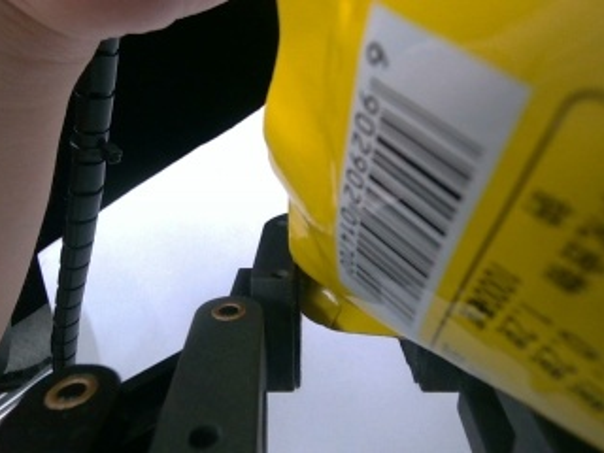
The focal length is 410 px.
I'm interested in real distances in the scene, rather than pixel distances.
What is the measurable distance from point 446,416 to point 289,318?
13.0cm

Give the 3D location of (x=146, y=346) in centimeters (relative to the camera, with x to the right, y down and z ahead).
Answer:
(-10.2, 7.9, 27.1)

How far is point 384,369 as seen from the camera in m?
0.212

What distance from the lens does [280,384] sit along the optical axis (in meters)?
0.101

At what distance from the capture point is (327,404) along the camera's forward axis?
0.210 metres

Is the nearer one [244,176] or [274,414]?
[274,414]

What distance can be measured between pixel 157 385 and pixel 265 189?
26.2 centimetres

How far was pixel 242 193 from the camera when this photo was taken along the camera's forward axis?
345 millimetres

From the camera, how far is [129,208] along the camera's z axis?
383 mm

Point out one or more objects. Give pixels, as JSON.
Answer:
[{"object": "barcode panel", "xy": [412, 187]}]

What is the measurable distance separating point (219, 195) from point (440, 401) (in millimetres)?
237

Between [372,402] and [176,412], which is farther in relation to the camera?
[372,402]

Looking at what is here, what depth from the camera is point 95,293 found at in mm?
321

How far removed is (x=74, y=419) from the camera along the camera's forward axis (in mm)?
69

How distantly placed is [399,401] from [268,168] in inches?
8.67

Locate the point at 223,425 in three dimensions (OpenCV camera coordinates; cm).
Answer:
(-1.2, 3.2, 6.5)

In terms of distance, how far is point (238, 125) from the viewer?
0.419 metres

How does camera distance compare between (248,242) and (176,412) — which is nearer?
(176,412)
